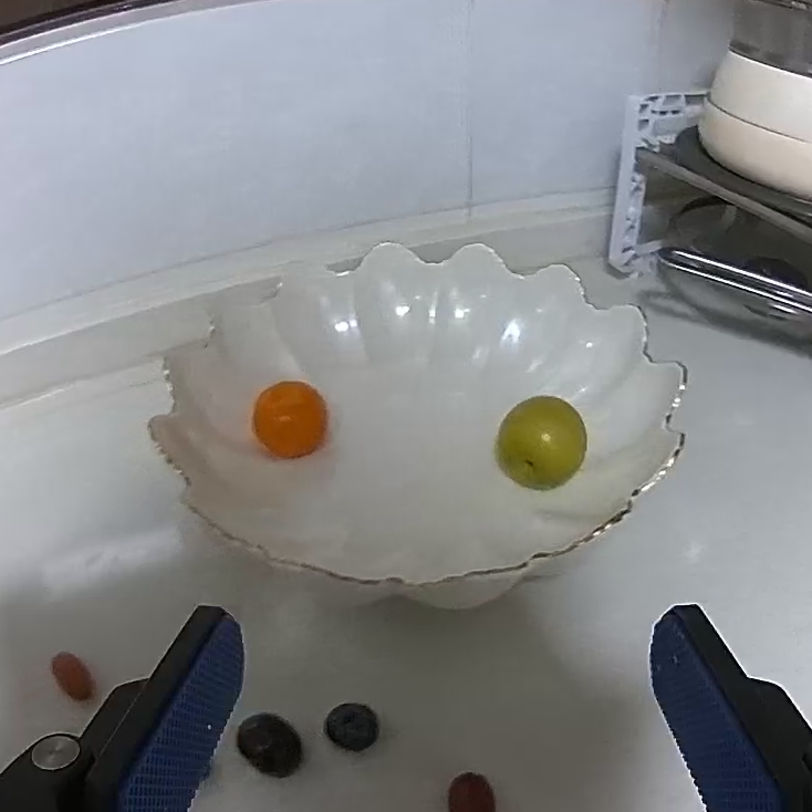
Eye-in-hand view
If the orange fruit located at (290, 419) were exchanged with the green fruit located at (539, 441), would the orange fruit located at (290, 419) have to travel rightward in the camera's view? yes
Suppose the green fruit located at (539, 441) and the orange fruit located at (290, 419) trade spots. Would the green fruit located at (539, 441) then be the one farther left in the image? yes
